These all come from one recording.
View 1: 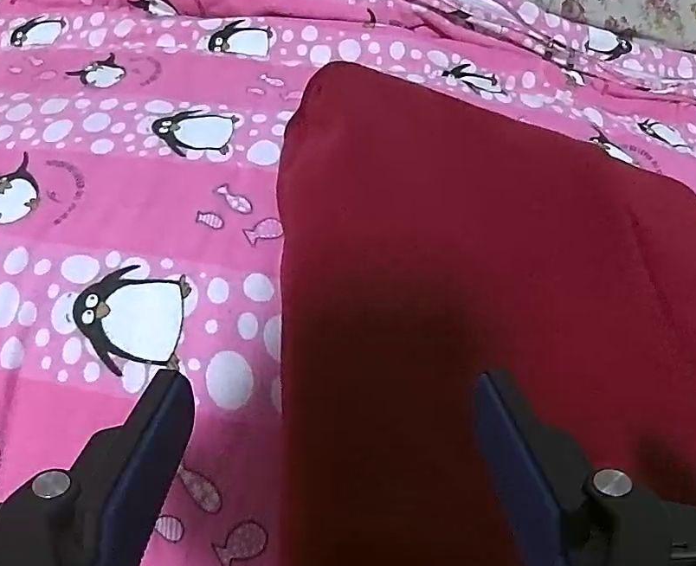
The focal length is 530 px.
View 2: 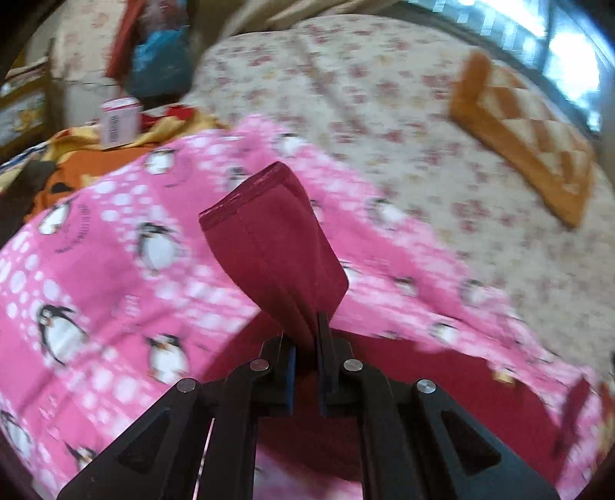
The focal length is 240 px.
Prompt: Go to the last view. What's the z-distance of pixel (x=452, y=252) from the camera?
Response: 33.2 cm.

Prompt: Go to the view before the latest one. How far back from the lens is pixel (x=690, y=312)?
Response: 17.6 cm.

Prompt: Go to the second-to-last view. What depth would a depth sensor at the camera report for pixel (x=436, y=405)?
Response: 16.1 cm.

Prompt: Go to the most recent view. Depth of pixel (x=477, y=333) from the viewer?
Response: 31.2 cm.

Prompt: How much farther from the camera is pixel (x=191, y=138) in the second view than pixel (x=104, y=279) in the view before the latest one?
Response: 3.5 cm.

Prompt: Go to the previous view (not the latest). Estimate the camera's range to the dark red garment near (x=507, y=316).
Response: 17.3 cm.

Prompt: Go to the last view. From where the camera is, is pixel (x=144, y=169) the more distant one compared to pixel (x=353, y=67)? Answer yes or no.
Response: No.

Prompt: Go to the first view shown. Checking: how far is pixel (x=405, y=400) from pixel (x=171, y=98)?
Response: 26.9 cm.

